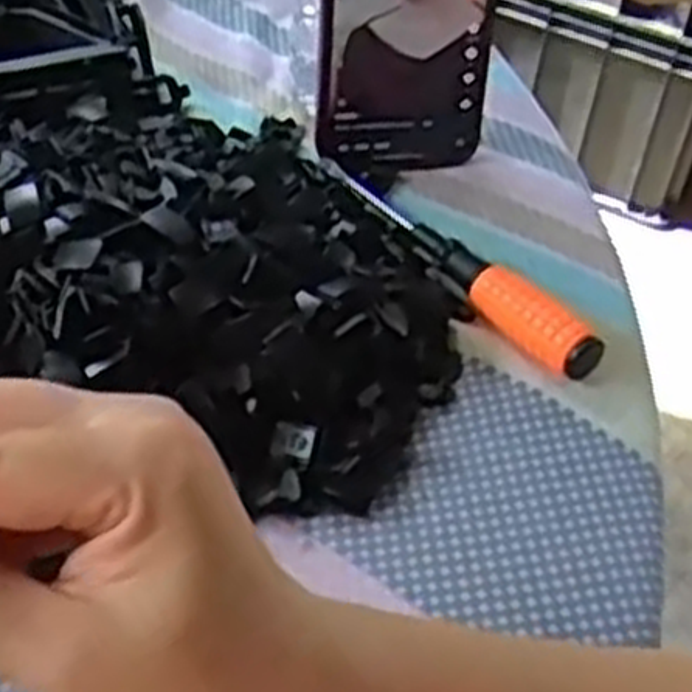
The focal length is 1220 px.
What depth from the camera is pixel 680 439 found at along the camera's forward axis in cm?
161.9

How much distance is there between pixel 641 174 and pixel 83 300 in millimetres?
1681

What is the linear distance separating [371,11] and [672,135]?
146.9 centimetres

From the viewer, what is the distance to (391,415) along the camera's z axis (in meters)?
0.435

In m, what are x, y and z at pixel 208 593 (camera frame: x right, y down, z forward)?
(-0.028, 0.050, 0.248)

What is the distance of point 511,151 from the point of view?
0.587 m

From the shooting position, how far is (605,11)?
1.817m

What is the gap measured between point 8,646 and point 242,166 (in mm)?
279

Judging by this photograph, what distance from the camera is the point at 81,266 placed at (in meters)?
0.412

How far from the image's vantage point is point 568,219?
1.788 ft

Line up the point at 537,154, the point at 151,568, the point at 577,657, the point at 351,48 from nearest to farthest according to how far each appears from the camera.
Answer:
the point at 151,568, the point at 577,657, the point at 351,48, the point at 537,154

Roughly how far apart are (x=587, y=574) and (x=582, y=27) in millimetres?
1598

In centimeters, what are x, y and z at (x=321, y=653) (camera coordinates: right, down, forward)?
(-0.5, 6.8, 27.1)

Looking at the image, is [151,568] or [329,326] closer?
[151,568]

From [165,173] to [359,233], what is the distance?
0.081m

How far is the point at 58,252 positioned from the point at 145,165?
6.6 centimetres

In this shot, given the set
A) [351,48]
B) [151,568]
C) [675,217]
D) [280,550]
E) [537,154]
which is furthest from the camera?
[675,217]

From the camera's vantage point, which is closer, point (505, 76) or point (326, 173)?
point (326, 173)

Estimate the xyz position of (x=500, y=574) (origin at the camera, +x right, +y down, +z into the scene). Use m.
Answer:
(0.049, 0.073, 0.395)

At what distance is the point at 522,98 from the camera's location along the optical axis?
2.059 feet

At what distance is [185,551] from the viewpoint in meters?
0.246

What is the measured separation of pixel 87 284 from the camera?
1.334 feet

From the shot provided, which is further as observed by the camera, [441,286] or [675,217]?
[675,217]
